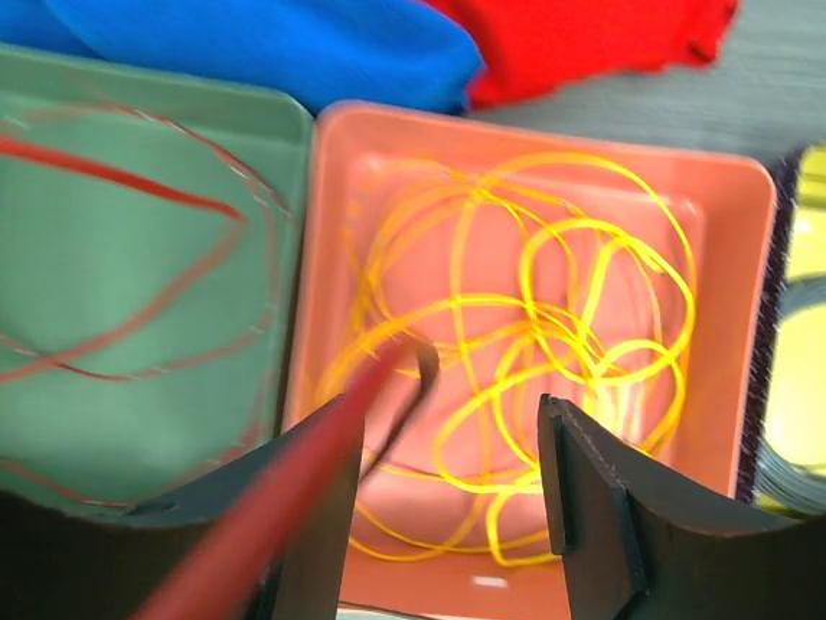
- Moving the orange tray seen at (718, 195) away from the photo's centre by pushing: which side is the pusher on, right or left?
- left
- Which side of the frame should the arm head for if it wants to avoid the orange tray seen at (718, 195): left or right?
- left
